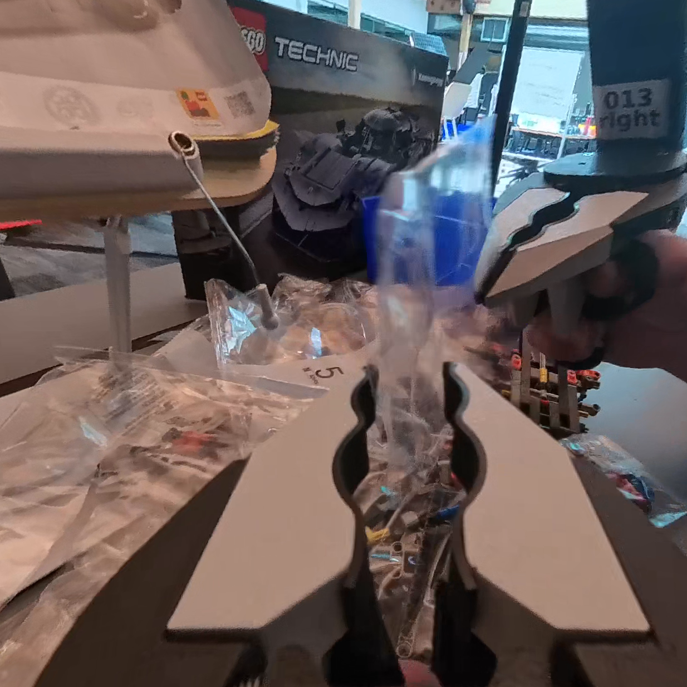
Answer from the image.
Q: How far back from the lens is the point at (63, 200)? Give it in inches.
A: Maybe 8.8 inches.
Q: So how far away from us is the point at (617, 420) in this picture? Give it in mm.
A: Roughly 347 millimeters.
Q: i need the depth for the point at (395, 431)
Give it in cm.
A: Roughly 13.5 centimeters.
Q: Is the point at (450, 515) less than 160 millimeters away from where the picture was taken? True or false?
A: False.
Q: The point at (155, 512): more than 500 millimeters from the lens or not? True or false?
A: False.
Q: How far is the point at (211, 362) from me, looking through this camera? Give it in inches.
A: Estimated at 13.9 inches.
